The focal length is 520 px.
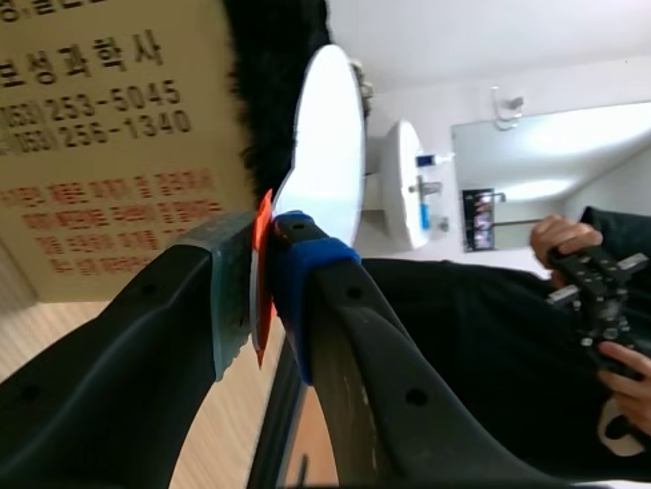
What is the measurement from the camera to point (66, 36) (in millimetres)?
119

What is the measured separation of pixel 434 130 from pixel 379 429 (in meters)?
2.576

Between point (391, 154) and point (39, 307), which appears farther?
point (391, 154)

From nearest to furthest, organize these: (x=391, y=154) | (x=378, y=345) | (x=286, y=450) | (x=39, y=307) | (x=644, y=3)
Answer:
(x=378, y=345)
(x=39, y=307)
(x=286, y=450)
(x=644, y=3)
(x=391, y=154)

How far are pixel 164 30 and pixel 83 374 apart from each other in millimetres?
81

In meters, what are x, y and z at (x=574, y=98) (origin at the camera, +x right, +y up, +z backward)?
(1.098, 0.646, -2.279)

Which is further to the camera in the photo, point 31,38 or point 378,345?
point 31,38

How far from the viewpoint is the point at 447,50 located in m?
2.103

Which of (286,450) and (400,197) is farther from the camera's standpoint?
(400,197)

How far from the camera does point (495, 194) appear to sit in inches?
103.16

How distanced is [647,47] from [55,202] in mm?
2540

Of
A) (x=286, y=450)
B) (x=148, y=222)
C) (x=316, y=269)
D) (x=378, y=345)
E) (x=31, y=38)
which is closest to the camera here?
(x=378, y=345)

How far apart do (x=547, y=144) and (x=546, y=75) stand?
32.8 cm

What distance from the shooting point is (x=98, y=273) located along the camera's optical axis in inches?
6.63

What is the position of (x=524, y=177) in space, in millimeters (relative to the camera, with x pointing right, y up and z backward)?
(977, 332, -2559)

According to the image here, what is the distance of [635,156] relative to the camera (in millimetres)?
2395

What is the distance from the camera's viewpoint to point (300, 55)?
12.5 cm

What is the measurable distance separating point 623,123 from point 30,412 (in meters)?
2.682

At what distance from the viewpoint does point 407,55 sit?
7.054 ft

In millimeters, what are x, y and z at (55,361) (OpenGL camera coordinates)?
(-36, -16, -69)

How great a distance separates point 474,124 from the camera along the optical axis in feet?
8.115

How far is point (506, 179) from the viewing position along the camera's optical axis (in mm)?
2577

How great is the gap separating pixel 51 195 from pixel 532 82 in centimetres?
250.3
